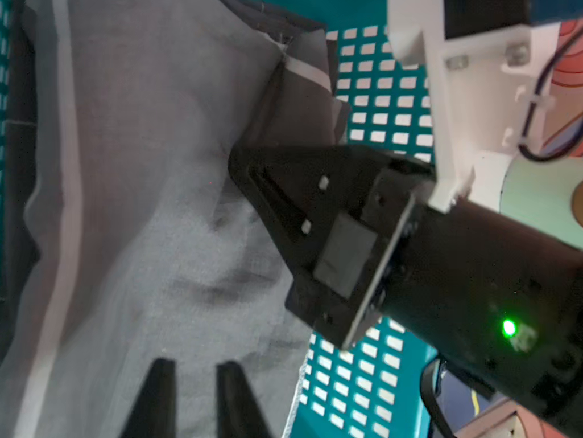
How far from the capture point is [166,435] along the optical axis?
0.238 feet

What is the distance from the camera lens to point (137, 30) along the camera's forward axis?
0.147 meters

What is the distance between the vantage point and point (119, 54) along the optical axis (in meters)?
0.142

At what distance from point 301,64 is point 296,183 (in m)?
0.080

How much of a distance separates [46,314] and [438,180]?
0.510 ft

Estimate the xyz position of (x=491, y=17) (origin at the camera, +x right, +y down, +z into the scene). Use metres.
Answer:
(0.069, -0.068, 0.152)

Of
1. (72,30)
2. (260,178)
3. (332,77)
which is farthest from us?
(332,77)

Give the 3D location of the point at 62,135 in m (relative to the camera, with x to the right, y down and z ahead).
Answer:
(-0.088, -0.030, 0.130)

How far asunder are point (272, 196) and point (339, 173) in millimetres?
32

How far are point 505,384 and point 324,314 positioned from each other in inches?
2.39

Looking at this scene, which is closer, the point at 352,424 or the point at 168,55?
the point at 168,55

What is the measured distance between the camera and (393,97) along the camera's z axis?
268mm

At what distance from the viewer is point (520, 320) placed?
156 mm

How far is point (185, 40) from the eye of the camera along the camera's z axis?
16.7cm

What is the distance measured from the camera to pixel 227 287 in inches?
8.34

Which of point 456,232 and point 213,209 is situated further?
point 213,209

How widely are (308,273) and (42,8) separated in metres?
0.149

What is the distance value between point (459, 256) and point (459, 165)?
0.031 meters

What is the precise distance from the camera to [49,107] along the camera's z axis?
129 millimetres

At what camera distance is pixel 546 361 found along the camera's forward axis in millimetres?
154

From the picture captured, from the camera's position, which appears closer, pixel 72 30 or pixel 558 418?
pixel 72 30

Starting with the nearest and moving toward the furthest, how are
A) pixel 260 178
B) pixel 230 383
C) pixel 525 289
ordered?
pixel 230 383
pixel 525 289
pixel 260 178

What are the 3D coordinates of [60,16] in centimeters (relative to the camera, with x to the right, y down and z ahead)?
(-9.0, -7.4, 12.6)
